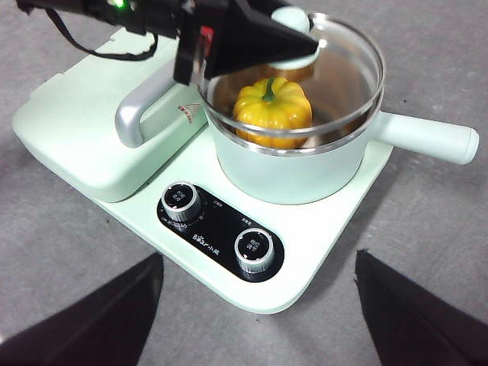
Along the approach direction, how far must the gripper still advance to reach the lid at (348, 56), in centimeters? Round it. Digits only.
24
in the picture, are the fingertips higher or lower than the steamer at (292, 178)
lower
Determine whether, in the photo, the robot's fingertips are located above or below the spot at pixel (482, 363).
above
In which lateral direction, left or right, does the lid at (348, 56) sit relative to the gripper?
right
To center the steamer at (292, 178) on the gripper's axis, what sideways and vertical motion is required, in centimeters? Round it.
3 to the right, 4 down
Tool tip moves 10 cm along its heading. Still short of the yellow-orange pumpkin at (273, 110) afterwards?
yes
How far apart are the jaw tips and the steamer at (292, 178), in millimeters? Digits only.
191
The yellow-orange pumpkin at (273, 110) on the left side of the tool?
no
